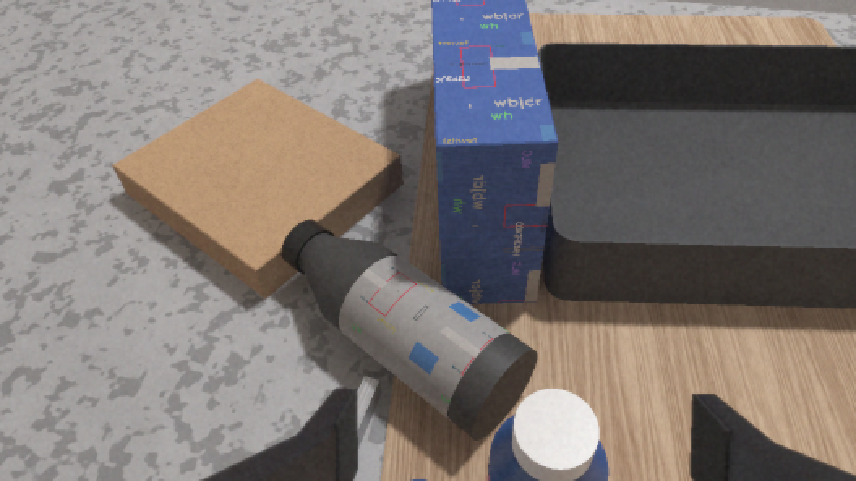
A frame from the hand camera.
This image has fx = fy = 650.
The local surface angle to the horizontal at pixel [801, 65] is 90°.
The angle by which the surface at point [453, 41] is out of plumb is 90°.
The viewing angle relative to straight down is 41°.
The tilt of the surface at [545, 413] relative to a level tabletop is 0°.
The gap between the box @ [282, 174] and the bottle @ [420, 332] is 4 millimetres.
